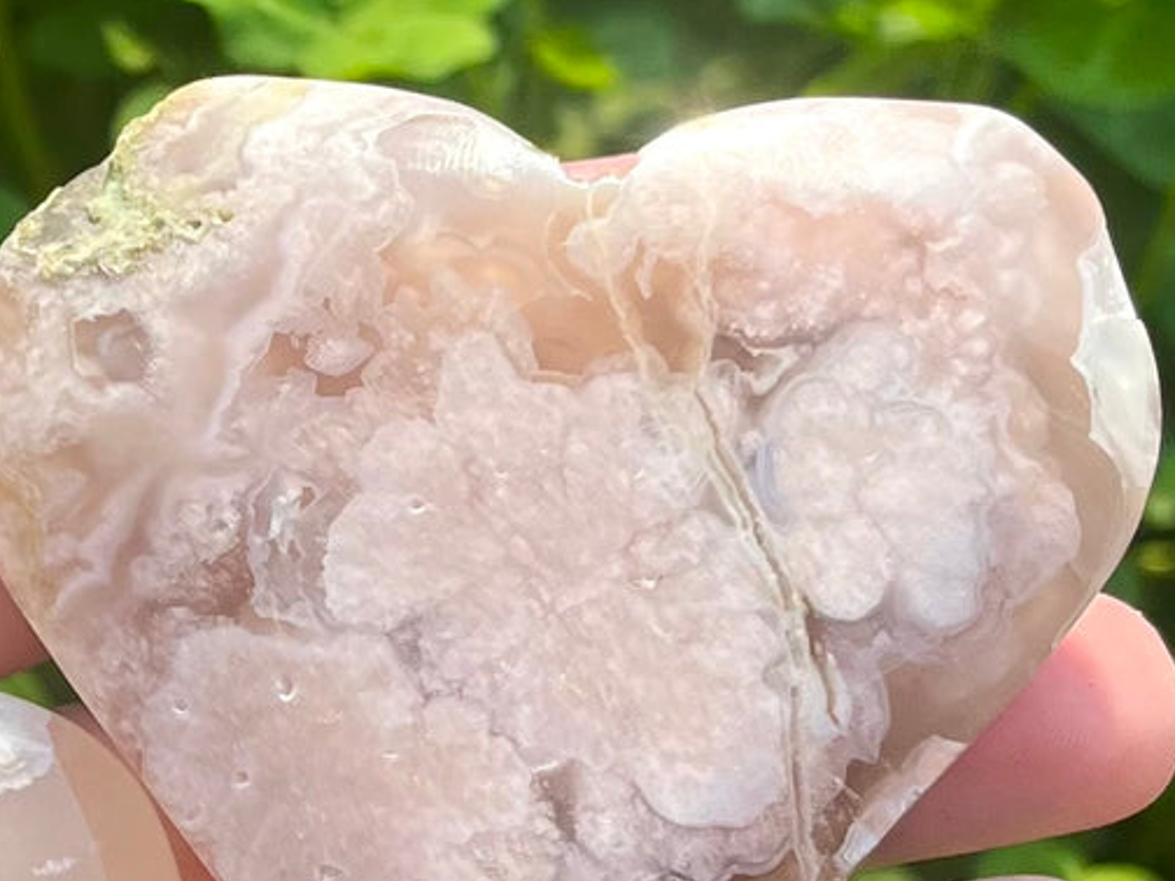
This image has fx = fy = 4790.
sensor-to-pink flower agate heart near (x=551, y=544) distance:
300 millimeters
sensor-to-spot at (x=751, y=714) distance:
298 millimeters
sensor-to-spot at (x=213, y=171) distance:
302 millimeters
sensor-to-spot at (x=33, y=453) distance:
300 millimeters
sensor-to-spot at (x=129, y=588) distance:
302 millimeters
